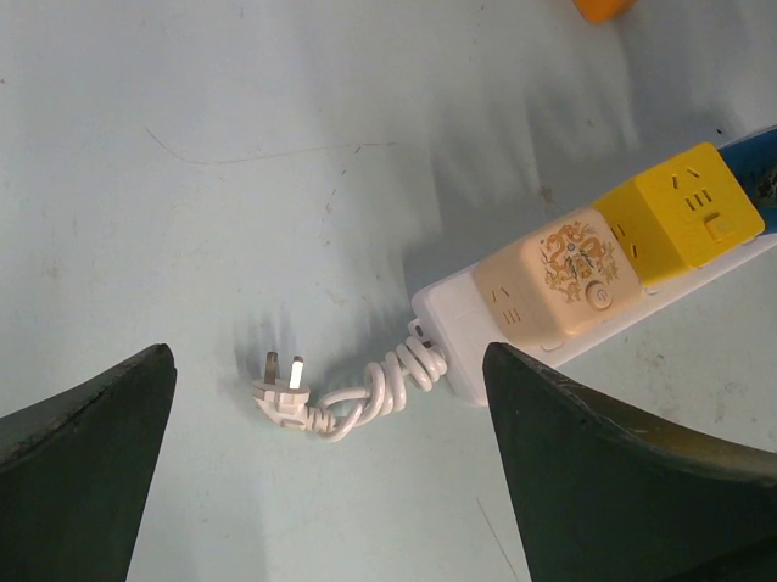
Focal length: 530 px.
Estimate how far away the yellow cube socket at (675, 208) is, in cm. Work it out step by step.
Physical size ≈ 5.9 cm
Edges: (651, 168), (707, 262)
Apparent size = √((707 - 651)² + (262 - 168)²) = 109 px
Distance from the camera = focal length × physical size / apparent size = 530 × 5.9 / 109 = 28.7 cm
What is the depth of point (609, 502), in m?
0.082
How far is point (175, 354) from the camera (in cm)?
31.6
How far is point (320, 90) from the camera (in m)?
0.363
